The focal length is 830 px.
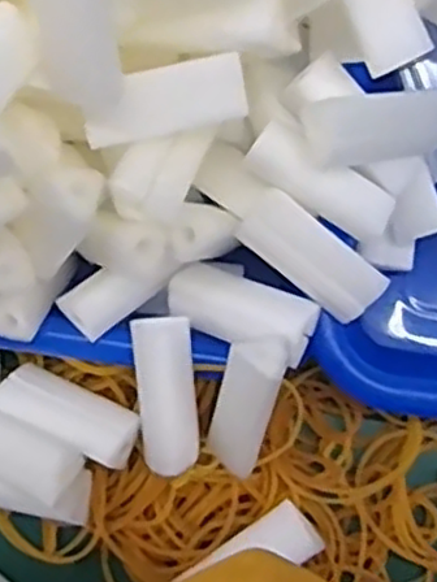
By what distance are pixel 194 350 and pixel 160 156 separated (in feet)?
0.212

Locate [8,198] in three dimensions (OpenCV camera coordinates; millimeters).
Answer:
(-56, -25, 223)

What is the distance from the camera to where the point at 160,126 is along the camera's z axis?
9.00 inches

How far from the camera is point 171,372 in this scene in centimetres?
25.4

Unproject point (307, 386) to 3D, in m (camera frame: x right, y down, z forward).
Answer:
(0.030, 0.032, 0.280)

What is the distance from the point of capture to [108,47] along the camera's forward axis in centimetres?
21.5

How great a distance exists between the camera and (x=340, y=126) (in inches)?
8.74

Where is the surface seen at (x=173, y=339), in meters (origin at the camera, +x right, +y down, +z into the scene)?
(-0.013, 0.015, 0.255)

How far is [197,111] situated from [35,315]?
82 millimetres

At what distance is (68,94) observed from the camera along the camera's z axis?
0.715 feet

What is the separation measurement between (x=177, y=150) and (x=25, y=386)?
0.307ft

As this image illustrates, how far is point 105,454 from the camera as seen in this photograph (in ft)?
0.837

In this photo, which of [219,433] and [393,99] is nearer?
[393,99]

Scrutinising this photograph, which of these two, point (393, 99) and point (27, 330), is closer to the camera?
point (393, 99)

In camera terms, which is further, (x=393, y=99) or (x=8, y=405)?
(x=8, y=405)

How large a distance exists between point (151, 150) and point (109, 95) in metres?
0.019

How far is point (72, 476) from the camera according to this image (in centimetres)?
25.6

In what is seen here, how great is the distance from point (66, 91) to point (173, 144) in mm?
34

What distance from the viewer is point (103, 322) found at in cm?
26.3

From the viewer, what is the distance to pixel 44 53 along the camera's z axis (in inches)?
8.19

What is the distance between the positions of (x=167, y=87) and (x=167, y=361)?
0.082m
